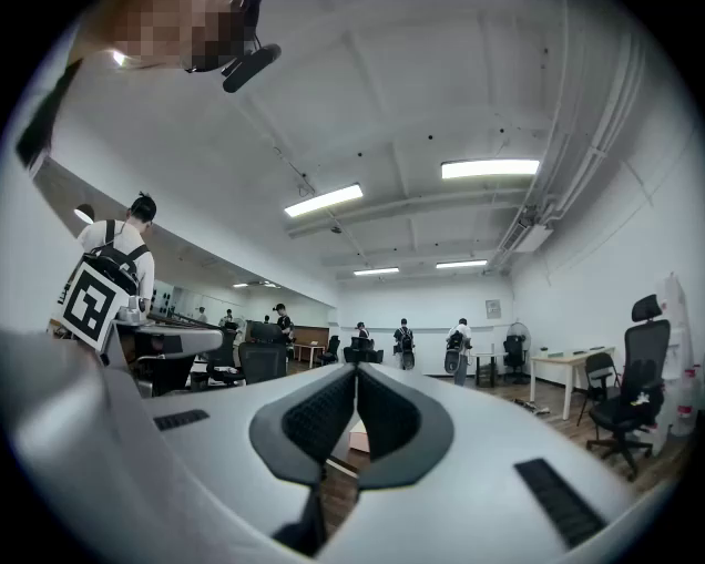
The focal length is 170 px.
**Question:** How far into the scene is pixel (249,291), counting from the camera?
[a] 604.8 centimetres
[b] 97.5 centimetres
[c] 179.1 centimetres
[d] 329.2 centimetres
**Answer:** [a] 604.8 centimetres

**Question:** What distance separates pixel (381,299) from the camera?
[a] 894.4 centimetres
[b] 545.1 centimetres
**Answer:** [b] 545.1 centimetres

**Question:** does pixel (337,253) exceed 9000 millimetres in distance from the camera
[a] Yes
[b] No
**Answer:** [b] No

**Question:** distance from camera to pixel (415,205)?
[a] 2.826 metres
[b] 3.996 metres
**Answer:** [a] 2.826 metres

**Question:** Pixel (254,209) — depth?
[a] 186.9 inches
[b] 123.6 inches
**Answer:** [b] 123.6 inches

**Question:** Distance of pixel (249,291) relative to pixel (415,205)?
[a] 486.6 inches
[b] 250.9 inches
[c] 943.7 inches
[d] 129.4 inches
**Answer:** [b] 250.9 inches

